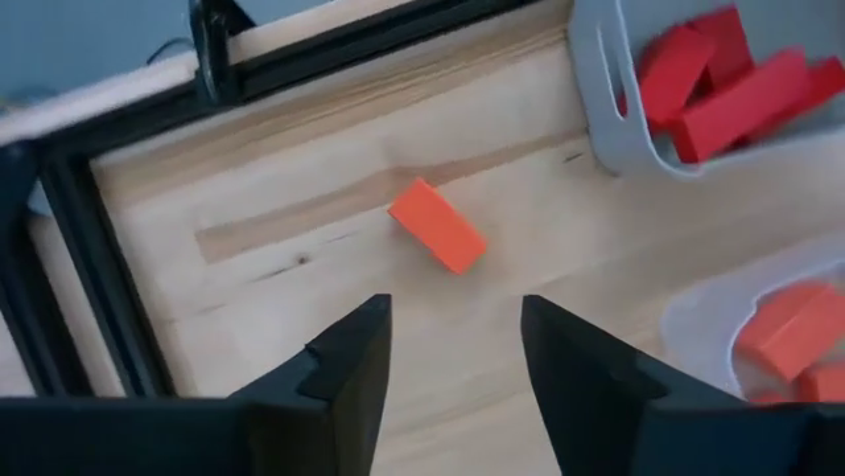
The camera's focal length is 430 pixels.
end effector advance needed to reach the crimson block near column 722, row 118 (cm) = 17.0
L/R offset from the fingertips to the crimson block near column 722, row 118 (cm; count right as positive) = 16.9
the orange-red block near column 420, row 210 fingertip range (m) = 0.161
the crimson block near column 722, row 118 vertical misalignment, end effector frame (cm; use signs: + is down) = -3.8
